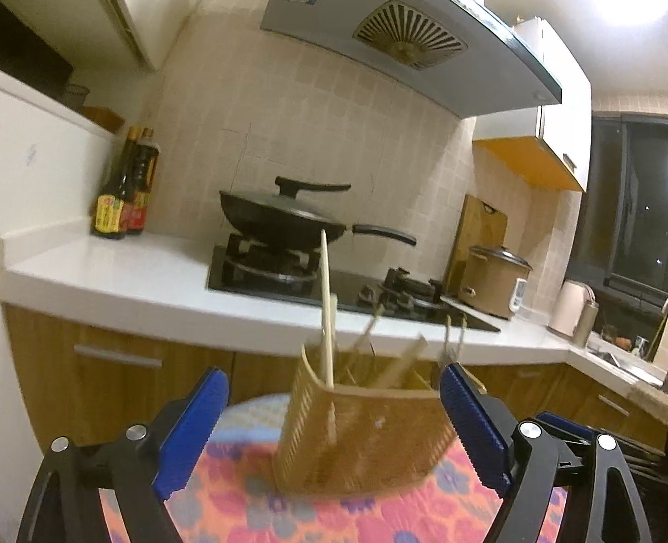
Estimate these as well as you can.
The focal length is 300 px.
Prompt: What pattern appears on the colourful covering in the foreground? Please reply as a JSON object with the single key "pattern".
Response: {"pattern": "floral"}

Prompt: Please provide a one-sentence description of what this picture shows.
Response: The picture shows a kitchen in which a gripper with blue pads is positioned around a tan utensil holder on a floral surface, with a stove, a lidded pan and a white counter behind it.

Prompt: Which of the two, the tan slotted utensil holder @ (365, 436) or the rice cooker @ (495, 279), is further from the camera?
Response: the rice cooker

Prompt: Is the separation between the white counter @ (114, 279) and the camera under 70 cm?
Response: yep

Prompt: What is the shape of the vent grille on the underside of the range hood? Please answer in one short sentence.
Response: The vent grille is fan-shaped, with slots radiating outward.

